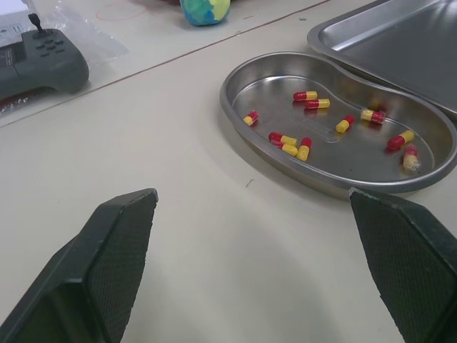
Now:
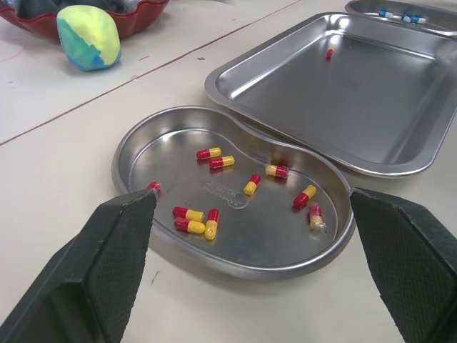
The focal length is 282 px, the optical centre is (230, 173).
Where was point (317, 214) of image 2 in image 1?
[412, 154]
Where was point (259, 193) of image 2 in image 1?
[352, 133]
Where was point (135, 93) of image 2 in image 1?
[239, 45]
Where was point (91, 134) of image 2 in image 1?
[200, 74]
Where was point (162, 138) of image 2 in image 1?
[262, 81]
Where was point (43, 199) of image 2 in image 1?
[161, 116]
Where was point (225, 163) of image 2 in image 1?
[320, 106]
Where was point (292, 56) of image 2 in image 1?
[401, 19]
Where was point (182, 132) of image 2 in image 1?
[280, 78]
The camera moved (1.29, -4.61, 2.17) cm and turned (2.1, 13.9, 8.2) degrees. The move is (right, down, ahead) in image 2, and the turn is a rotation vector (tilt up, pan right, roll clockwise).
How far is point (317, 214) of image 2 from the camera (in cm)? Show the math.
Same point in image 1: (412, 154)
Lens distortion: small
Without the rotation = (412, 154) rotated by (-2.1, -13.9, -8.2) degrees = (323, 148)
Shift in y = 148 - 214 = -66 px
Pixels from centre = 148 - 173 = -25 px
Depth = (focal length × move down - pixels from centre × move ahead) / shift = (282 × (-4.61) - (-25) × 2.17) / (-66) = (-1300.02 - (-54.25)) / (-66) = -1245.77 / (-66) = 18.9 cm
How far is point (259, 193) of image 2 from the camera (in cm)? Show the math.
Same point in image 1: (352, 133)
Lens distortion: small
Without the rotation = (352, 133) rotated by (-2.1, -13.9, -8.2) degrees = (271, 135)
Shift in y = 135 - 193 = -58 px
Pixels from centre = 135 - 173 = -38 px
Depth = (focal length × move down - pixels from centre × move ahead) / shift = (282 × (-4.61) - (-38) × 2.17) / (-58) = (-1300.02 - (-82.46)) / (-58) = -1217.56 / (-58) = 21.0 cm
